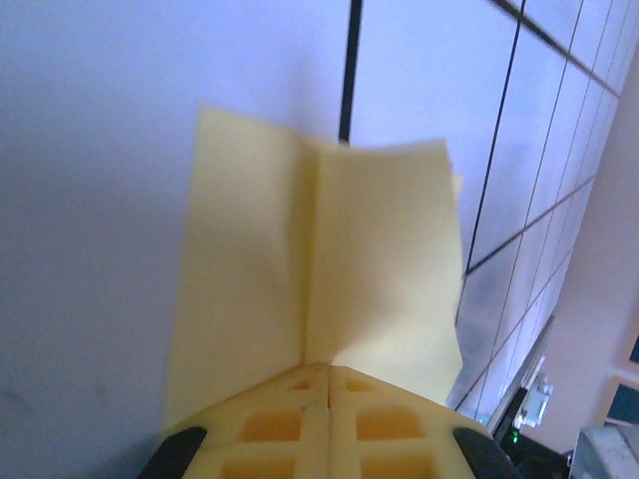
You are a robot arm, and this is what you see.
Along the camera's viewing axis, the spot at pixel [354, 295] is 0.087 meters out.
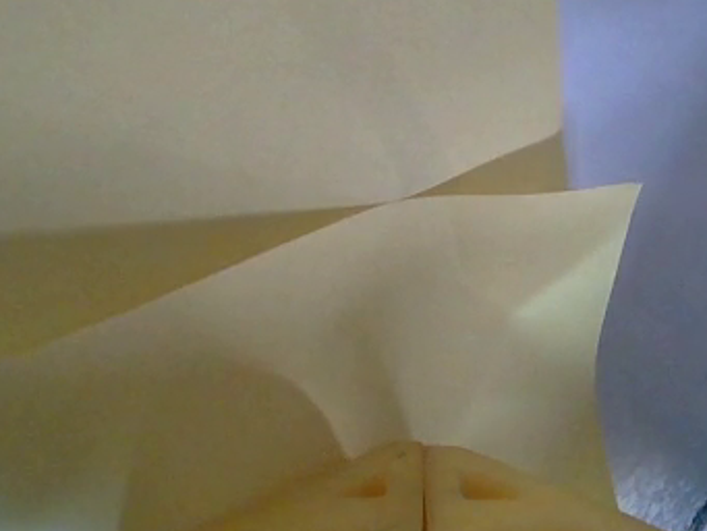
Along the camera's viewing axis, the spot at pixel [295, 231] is 0.084 meters out.
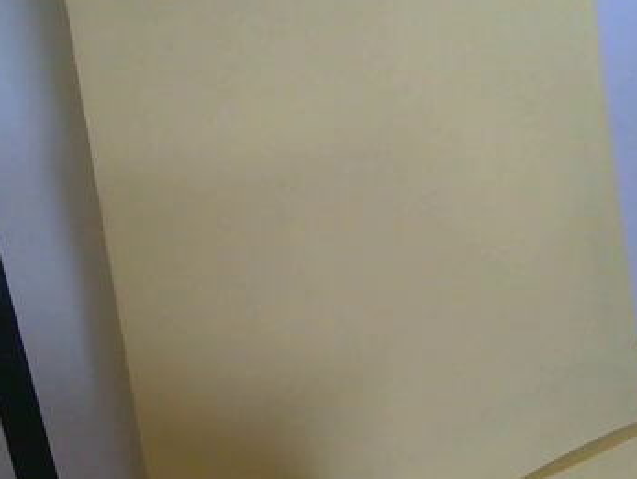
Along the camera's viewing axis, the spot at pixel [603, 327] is 0.130 meters out.
